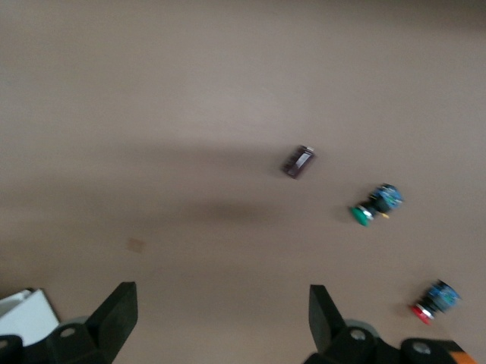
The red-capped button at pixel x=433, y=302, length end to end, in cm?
around 7.7 cm
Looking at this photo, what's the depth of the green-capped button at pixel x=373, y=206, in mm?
around 488 mm
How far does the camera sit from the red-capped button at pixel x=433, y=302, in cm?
around 52.4 cm
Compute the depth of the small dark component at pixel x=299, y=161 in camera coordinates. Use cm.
around 47.2 cm
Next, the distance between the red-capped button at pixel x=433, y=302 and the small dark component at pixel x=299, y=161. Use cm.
around 35.8 cm
